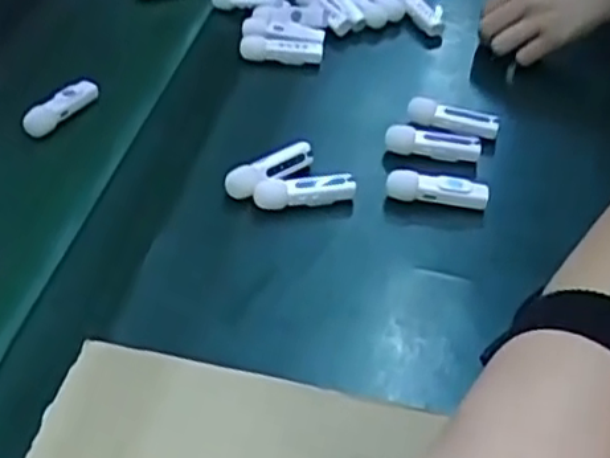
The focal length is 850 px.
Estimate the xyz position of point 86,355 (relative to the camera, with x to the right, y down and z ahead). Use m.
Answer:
(-0.107, 0.062, 0.416)

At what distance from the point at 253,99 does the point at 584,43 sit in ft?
0.818

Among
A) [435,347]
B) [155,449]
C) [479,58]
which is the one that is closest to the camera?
[155,449]

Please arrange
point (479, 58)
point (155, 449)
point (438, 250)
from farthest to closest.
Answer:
point (479, 58) → point (438, 250) → point (155, 449)

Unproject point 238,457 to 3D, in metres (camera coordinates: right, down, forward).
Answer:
(-0.030, 0.103, 0.383)

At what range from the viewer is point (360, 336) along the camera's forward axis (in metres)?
0.471

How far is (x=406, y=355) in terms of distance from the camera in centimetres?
46.6

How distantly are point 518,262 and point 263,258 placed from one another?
0.158m

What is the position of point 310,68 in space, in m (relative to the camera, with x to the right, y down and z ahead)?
(0.004, -0.127, 0.674)

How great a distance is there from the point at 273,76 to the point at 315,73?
0.034 metres

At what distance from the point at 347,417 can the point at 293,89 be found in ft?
1.047

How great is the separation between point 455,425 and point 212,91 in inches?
16.06

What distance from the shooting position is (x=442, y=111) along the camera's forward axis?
24.13 inches

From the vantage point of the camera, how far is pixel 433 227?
0.543 metres

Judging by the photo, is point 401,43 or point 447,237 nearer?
point 447,237

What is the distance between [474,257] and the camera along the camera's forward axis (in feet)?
1.725

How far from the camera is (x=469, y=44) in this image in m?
0.695

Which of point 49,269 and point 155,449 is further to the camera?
point 49,269

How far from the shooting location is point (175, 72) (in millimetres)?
655

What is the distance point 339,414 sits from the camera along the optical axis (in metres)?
0.402

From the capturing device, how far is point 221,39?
692 millimetres

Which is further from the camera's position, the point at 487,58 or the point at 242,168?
the point at 487,58

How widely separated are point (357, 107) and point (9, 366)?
0.312 metres
